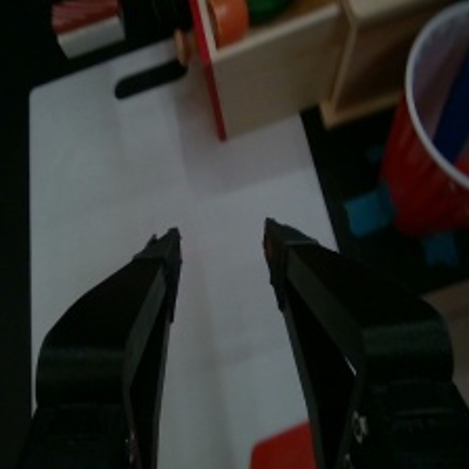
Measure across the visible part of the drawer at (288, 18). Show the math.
Actual size ≈ 9.8 cm
Edges: (198, 36), (340, 9)
Size in the image = √((340 - 198)² + (36 - 9)²) = 145 px
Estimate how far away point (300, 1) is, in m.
0.326
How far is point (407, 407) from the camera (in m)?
0.068
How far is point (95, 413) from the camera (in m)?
0.070
